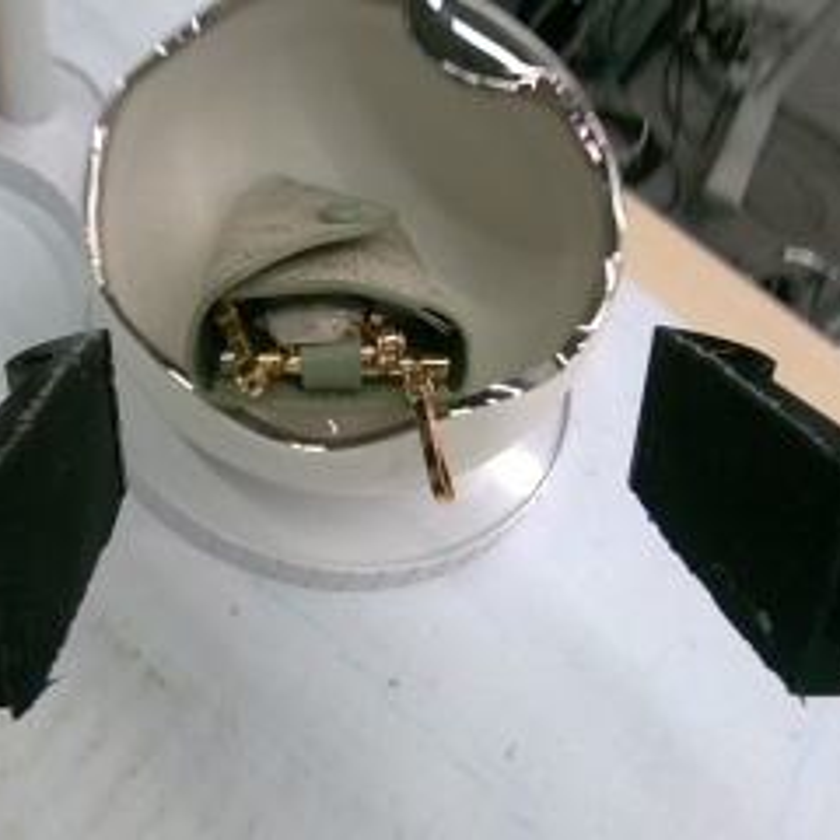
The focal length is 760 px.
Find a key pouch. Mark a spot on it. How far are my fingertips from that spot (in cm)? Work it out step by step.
Where the fingertips would meet: at (377, 463), depth ≈ 11.2 cm
Key pouch: at (316, 267), depth ≈ 17.2 cm
Ahead = object depth − fingertip depth = 17.2 − 11.2 = 6.0 cm
Right of the fingertips ≈ -0.9 cm
Down from the fingertips ≈ -4.1 cm
Distance = √(ahead² + right² + down²) = √(6.0² + (-0.9)² + (-4.1)²) = 7.3 cm
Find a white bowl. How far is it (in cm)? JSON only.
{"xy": [295, 89], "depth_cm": 21.3}
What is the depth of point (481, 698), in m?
0.217
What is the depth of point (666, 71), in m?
1.628
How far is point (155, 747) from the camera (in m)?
0.193
